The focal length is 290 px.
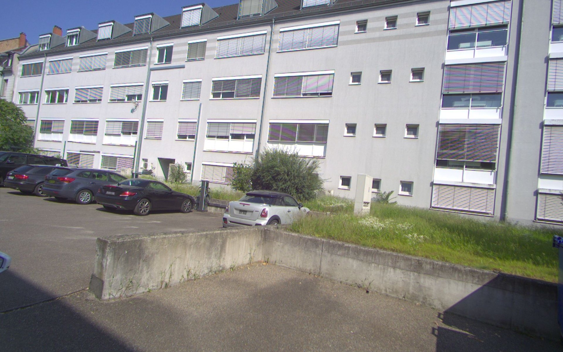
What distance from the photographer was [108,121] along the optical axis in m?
26.4

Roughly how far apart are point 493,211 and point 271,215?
40.3 feet

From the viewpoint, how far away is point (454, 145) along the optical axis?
1974cm

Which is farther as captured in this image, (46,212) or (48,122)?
(48,122)

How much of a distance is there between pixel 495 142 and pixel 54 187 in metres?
21.4

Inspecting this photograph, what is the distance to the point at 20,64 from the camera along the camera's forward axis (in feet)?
108

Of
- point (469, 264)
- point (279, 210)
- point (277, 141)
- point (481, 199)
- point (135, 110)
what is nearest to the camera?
point (469, 264)

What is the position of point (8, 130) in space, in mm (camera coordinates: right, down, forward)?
(-25491, -4807, 26899)

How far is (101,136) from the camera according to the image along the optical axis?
26.5m

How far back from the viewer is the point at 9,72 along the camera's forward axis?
110 feet

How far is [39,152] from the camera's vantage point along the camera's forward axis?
93.4ft

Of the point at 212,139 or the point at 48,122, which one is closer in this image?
the point at 212,139

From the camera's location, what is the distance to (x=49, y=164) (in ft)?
45.7

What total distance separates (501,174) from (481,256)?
11.4 meters

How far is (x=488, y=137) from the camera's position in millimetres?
17642

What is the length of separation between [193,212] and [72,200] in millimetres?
5200

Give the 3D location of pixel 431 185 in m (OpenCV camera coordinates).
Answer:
(7.92, 0.10, 15.36)

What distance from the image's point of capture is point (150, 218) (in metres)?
10.1

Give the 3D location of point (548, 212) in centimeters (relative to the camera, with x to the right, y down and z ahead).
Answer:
(1222, 127, 1330)

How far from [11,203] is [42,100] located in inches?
1113

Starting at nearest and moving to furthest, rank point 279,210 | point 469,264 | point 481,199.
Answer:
point 469,264 → point 279,210 → point 481,199

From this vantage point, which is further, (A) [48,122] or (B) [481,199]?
(A) [48,122]

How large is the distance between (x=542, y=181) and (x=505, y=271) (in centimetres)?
1299
